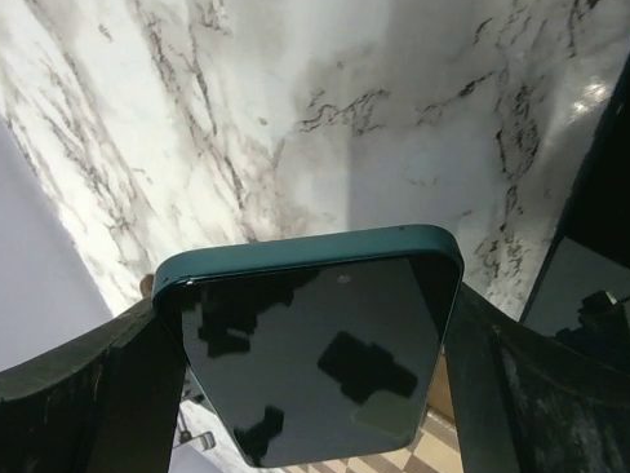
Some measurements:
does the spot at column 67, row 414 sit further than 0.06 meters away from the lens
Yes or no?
yes
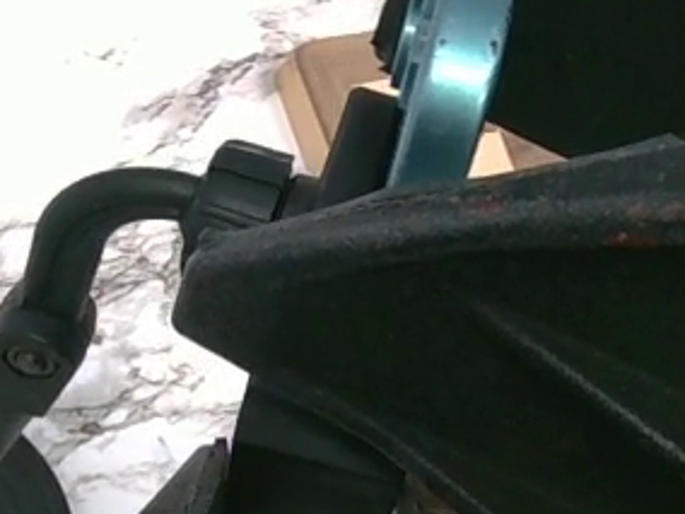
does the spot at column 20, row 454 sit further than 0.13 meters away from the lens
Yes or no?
yes
